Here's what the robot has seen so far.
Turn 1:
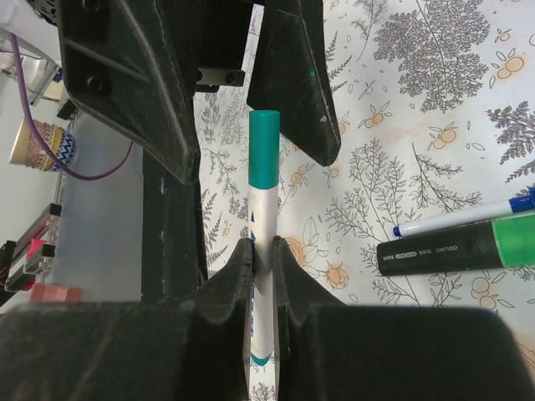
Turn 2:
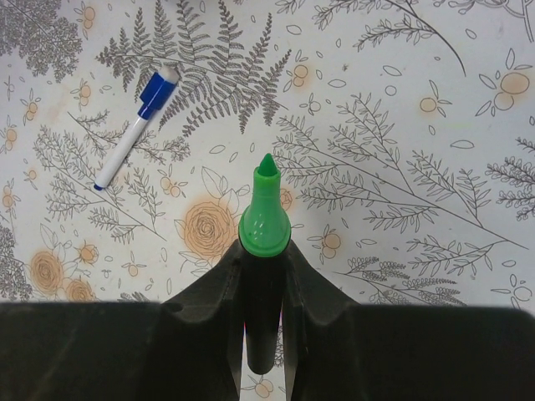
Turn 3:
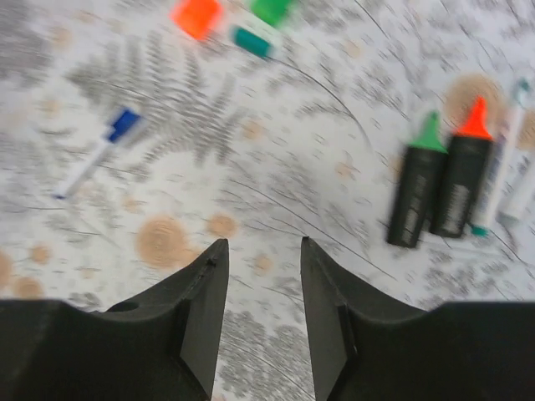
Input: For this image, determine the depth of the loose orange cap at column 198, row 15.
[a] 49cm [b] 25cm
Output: b
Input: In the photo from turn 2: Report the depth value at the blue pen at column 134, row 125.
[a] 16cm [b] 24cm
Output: b
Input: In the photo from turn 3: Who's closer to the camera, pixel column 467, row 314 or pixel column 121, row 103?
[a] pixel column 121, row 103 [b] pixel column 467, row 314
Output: b
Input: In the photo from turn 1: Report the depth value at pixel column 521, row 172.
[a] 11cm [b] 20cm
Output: b
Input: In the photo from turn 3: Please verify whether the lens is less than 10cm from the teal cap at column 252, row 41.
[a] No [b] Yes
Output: a
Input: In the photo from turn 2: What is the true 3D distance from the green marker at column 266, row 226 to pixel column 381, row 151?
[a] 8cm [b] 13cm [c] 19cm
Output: b
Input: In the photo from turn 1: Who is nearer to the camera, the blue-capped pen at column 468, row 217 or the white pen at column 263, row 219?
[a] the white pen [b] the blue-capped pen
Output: a
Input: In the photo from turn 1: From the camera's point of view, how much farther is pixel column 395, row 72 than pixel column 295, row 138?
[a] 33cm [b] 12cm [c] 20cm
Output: b
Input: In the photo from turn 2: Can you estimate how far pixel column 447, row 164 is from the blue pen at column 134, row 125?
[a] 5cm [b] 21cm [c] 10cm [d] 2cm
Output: b
